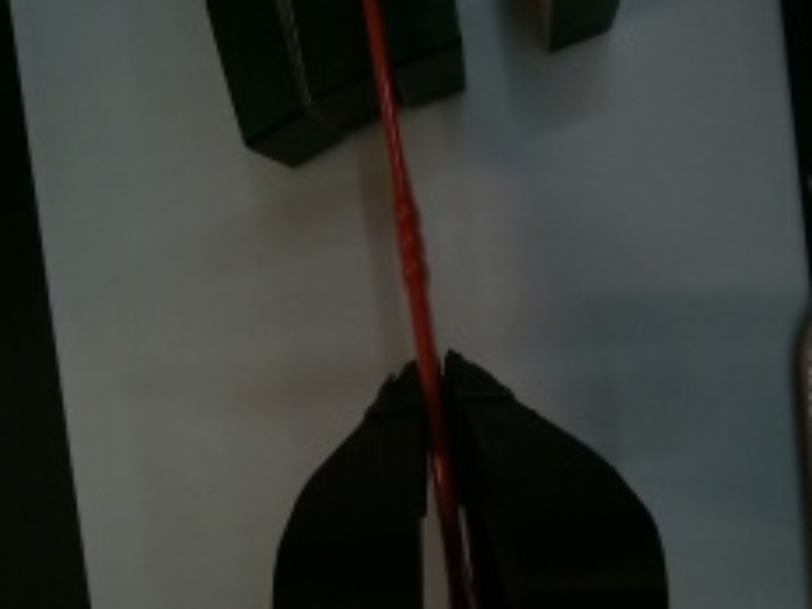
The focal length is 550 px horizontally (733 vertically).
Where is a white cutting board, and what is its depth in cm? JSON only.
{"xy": [614, 225], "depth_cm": 16.0}
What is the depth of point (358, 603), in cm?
7.1
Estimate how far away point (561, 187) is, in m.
0.16
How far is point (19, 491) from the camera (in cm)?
20.5
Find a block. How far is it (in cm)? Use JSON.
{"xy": [250, 15], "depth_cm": 14.0}
